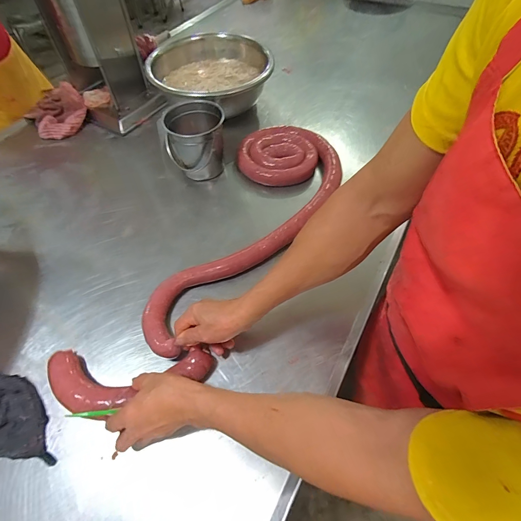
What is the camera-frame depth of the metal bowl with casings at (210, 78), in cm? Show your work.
Opposite edges: (144, 68), (273, 68)
True span parallel to the image plane ≈ 36.6 cm
Span in pixels = 273 - 144 = 129 px
Focal length ≈ 300 px
Distance from the camera = focal length × true span / span in pixels = 300 × 36.6 / 129 = 85.1 cm
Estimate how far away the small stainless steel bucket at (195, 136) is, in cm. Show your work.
Opposite edges: (194, 100), (194, 180)
True span parallel to the image plane ≈ 19.1 cm
Span in pixels = 180 - 100 = 80 px
Distance from the camera = focal length × true span / span in pixels = 300 × 19.1 / 80 = 71.6 cm
